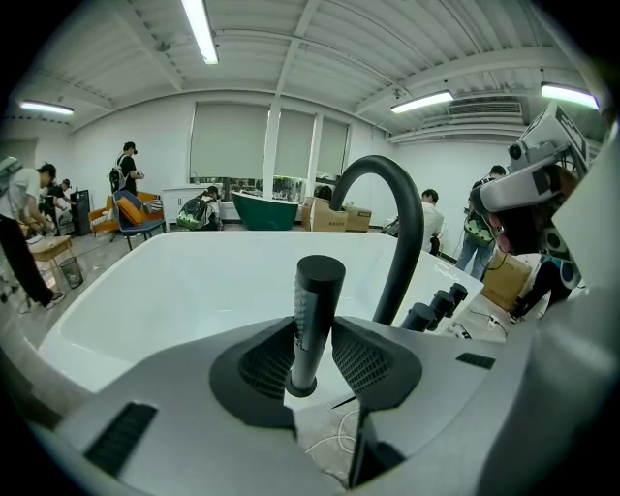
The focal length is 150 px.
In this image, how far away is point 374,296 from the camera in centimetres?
93.7

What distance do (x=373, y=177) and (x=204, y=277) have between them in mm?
3895

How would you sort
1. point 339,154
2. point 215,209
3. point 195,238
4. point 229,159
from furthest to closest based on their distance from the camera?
point 339,154 → point 229,159 → point 215,209 → point 195,238

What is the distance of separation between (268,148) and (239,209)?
1.360 m

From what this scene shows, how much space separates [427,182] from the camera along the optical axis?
2579mm

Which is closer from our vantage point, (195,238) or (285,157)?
(195,238)

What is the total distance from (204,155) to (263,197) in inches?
56.87

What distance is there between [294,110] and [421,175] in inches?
122.52

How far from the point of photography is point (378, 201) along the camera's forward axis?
3.609m

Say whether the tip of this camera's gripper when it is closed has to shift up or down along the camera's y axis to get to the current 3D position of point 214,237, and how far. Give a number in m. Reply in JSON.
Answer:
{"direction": "up", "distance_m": 0.095}

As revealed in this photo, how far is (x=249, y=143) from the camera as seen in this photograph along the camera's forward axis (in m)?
2.350

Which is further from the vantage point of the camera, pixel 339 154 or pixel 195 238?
pixel 339 154

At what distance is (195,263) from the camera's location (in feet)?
1.942

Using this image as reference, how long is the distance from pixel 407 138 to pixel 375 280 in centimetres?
359.7

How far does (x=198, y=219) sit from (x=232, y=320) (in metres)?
1.479

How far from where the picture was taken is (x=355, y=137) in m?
2.839

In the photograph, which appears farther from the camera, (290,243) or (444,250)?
(444,250)

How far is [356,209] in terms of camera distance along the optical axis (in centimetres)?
298.9

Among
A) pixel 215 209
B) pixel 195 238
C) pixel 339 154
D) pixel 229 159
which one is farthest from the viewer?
pixel 339 154

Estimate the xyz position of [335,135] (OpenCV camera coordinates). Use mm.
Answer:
(536, -2516, 2808)

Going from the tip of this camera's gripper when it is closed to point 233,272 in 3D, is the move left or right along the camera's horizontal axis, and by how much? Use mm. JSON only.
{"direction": "left", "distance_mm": 404}

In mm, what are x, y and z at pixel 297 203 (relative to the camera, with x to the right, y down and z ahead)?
(-250, -762, 2546)

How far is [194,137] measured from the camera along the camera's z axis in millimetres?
1909

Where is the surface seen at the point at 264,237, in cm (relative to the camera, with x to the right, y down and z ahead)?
(-24.2, -4.4, 73.2)

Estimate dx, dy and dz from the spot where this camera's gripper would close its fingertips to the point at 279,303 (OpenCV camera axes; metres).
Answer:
(-0.192, 0.273, 0.677)

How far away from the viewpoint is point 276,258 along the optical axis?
763 millimetres

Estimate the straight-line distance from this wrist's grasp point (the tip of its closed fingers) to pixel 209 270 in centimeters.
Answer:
73.3
